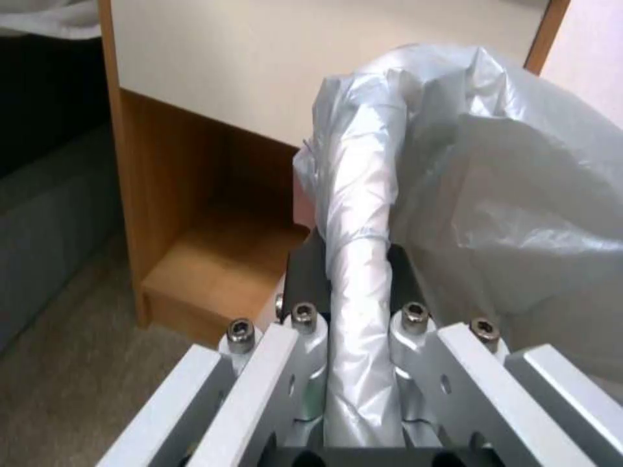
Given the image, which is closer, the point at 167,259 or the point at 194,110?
the point at 194,110

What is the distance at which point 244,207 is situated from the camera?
2.102 ft

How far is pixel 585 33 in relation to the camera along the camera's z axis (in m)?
0.518

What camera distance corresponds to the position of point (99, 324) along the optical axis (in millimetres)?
487

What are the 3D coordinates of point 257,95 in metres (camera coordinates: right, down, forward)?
(-0.051, -0.096, 0.298)

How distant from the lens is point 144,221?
44.1 cm

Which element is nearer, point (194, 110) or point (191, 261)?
point (194, 110)

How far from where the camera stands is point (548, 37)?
0.234 metres

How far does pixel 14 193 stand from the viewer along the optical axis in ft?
1.261

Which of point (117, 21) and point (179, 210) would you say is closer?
point (117, 21)

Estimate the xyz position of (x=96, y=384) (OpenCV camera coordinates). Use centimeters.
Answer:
(-29.8, 15.7, 43.4)

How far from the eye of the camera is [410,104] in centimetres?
14.1

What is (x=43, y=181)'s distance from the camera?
0.418m

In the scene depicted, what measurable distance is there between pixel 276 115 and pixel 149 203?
0.244 meters

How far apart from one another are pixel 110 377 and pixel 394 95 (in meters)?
0.488

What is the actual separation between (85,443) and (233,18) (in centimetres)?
41.3

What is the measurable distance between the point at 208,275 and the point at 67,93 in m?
0.259
